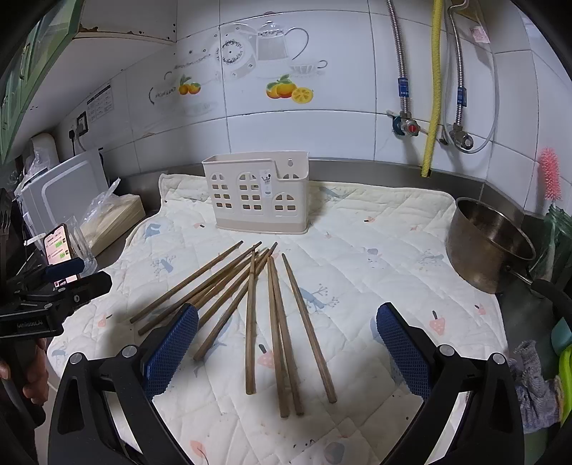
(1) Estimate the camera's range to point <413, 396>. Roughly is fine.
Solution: The depth is 15 cm.
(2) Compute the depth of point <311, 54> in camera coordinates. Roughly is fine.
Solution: Depth: 32 cm.
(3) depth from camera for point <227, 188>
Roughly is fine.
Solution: Maybe 39 cm.
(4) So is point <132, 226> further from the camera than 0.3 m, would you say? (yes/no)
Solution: Yes
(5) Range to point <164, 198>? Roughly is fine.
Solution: 53 cm.
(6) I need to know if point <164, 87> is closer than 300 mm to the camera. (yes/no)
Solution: No
